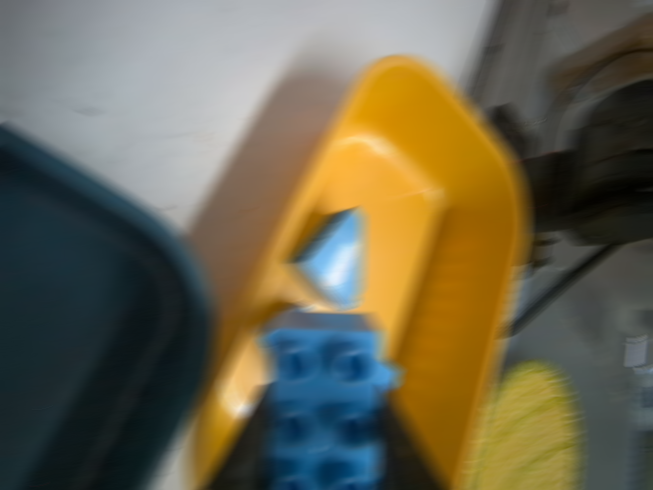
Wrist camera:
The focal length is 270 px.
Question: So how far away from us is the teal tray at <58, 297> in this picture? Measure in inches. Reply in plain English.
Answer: I'd estimate 5.2 in.

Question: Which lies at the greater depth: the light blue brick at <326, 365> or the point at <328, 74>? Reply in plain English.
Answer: The point at <328, 74>, it's more distant.

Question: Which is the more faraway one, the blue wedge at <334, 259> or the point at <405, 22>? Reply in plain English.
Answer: Probably the point at <405, 22>.

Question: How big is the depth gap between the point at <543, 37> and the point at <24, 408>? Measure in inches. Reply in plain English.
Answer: Around 9.0 in, I think.

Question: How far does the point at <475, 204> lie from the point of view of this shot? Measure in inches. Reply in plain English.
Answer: Roughly 9.0 in from the viewpoint.

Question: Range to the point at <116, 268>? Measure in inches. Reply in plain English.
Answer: Looks like 5.6 in.

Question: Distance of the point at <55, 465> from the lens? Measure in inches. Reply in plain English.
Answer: About 5.1 in from the camera.

